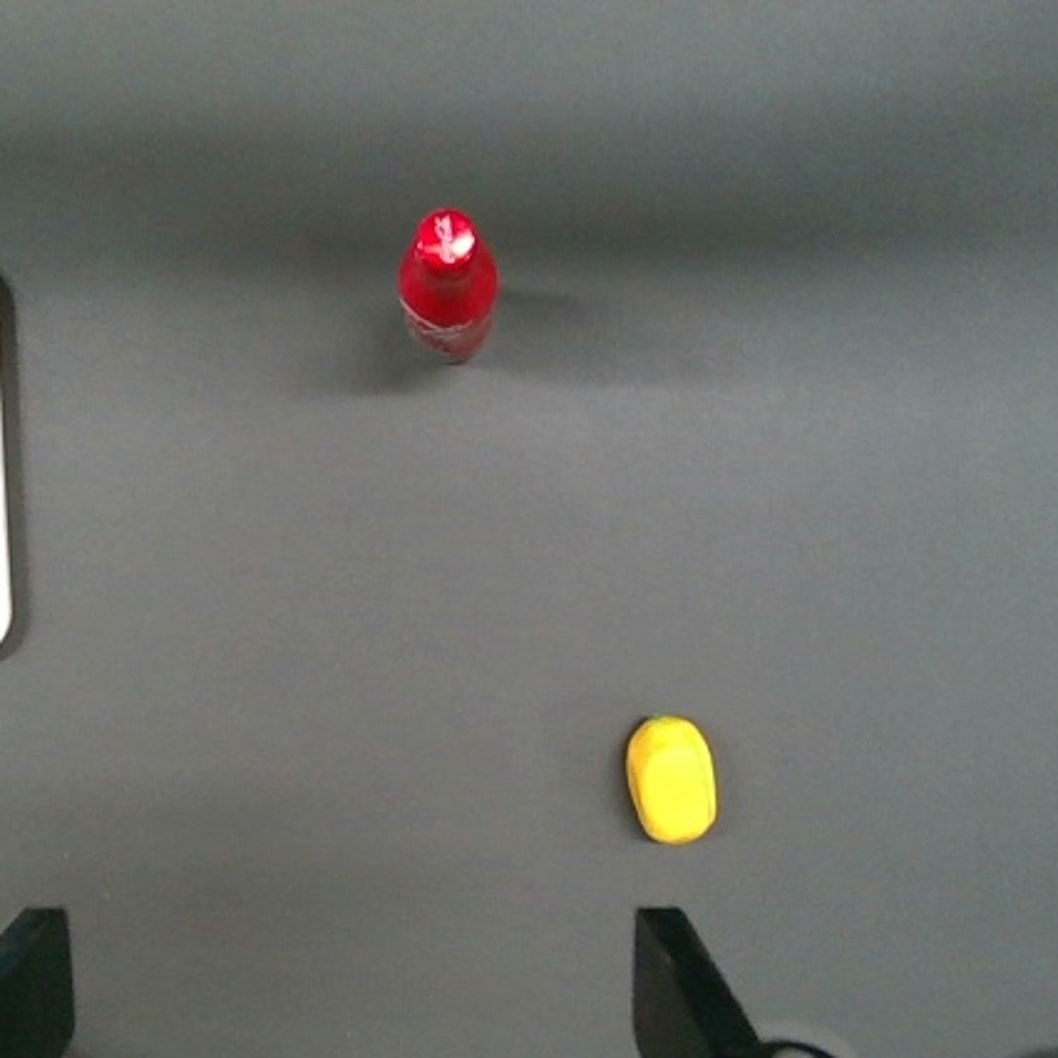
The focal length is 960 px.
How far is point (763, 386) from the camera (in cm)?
59.7
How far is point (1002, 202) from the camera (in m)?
0.581
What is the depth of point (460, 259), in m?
0.424
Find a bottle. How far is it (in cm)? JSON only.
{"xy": [448, 266], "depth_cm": 42.7}
